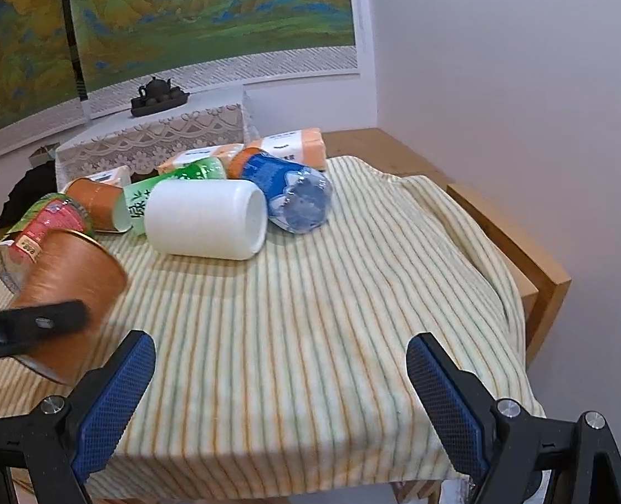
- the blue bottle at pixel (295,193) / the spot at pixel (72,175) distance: 1121 mm.
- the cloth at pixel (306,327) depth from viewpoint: 238 mm.
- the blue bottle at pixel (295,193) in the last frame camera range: 312 mm.
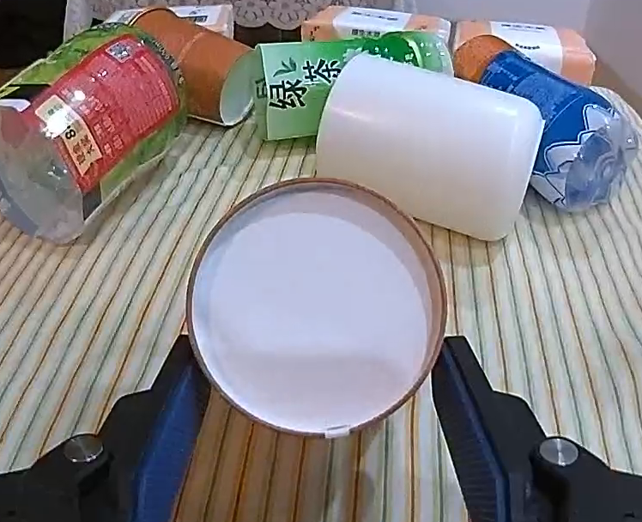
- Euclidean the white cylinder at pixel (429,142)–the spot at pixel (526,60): 122 mm.
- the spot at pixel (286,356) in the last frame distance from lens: 102 mm.
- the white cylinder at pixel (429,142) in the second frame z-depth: 224 mm.
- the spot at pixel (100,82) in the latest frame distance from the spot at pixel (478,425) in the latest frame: 216 mm.
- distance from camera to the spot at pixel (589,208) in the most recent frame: 275 mm.
